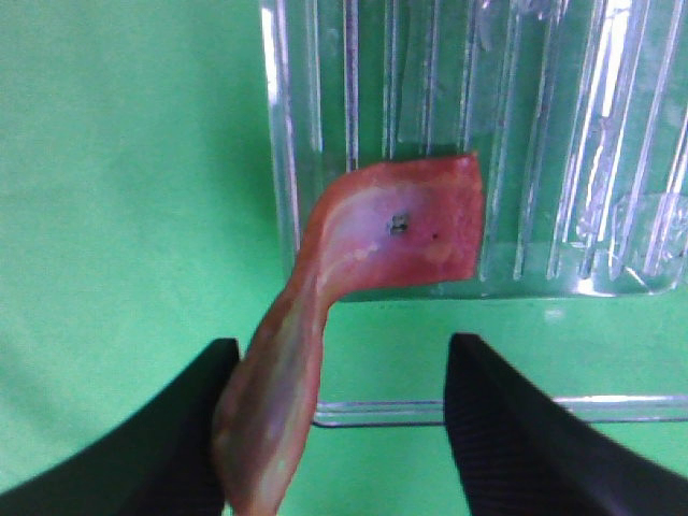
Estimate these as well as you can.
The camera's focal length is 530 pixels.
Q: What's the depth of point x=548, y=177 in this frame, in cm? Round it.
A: 16
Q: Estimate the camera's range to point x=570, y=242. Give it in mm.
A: 173
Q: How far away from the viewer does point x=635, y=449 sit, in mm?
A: 216
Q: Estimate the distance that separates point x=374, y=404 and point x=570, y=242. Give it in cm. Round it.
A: 9
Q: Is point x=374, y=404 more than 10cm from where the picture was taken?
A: yes
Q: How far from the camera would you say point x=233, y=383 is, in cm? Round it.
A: 10
